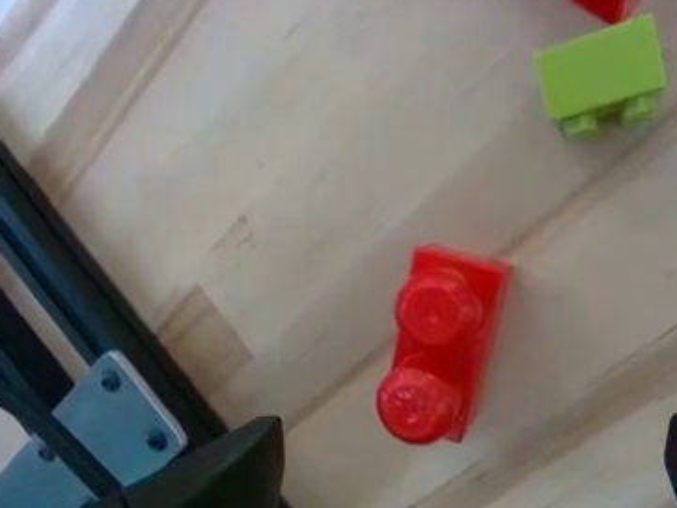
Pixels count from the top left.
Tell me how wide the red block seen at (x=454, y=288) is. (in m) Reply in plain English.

The true width of the red block seen at (x=454, y=288) is 0.031 metres.

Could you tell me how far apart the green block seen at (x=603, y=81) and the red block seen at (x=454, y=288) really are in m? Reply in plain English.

The estimated distance from the red block seen at (x=454, y=288) to the green block seen at (x=603, y=81) is 0.070 metres.

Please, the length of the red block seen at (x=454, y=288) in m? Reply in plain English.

At its longest, the red block seen at (x=454, y=288) measures roughly 0.063 metres.

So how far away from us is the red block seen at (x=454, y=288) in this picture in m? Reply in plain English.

Judging by eye, the red block seen at (x=454, y=288) is 0.181 metres from the camera.

